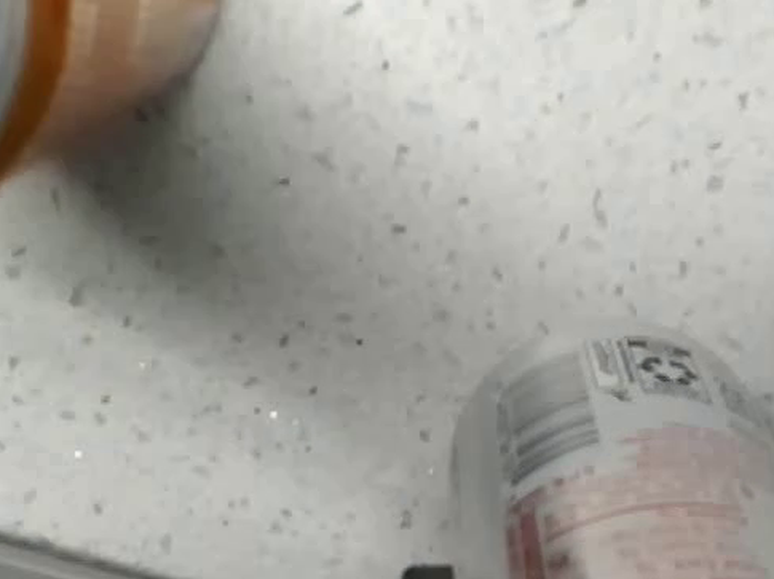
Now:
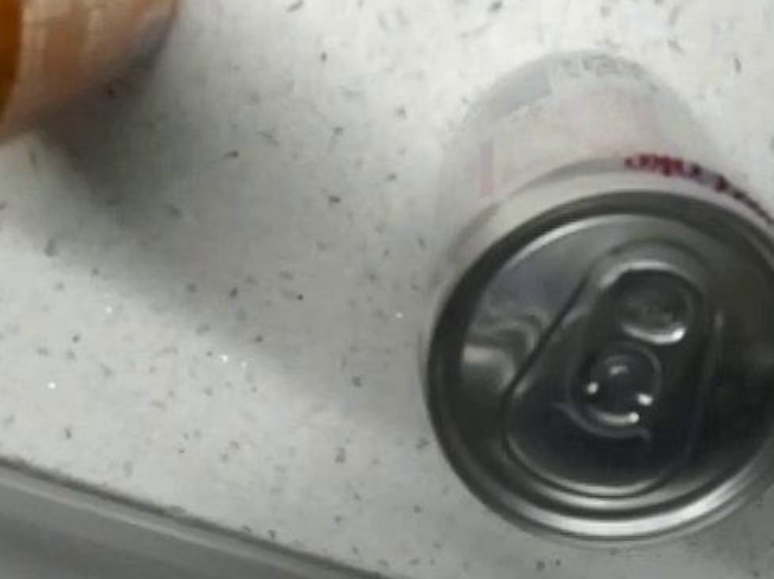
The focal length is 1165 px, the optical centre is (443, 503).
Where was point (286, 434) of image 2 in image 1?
[345, 497]
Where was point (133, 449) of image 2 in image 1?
[171, 521]
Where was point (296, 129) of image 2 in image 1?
[354, 151]
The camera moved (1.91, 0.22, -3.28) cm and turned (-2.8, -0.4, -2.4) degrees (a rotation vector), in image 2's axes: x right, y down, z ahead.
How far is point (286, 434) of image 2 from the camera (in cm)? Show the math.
Match in image 1: (345, 497)
Lens distortion: small
Without the rotation = (345, 497) rotated by (2.8, 0.4, 2.4) degrees = (355, 436)
Parallax in x = 355 - 286 = 69 px
Pixels from centre = 355 - 443 = -88 px
Depth = (focal length * move right - pixels from centre * move ahead) / parallax = (1165 * 1.91 - (-88) * (-3.28)) / 69 = (2225.15 - 288.64) / 69 = 1936.51 / 69 = 28.1 cm
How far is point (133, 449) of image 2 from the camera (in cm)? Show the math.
Match in image 1: (171, 521)
Lens distortion: small
Without the rotation = (171, 521) rotated by (2.8, 0.4, 2.4) degrees = (180, 453)
Parallax in x = 180 - 133 = 47 px
Pixels from centre = 180 - 443 = -263 px
Depth = (focal length * move right - pixels from centre * move ahead) / parallax = (1165 * 1.91 - (-263) * (-3.28)) / 47 = (2225.15 - 862.64) / 47 = 1362.51 / 47 = 29.0 cm
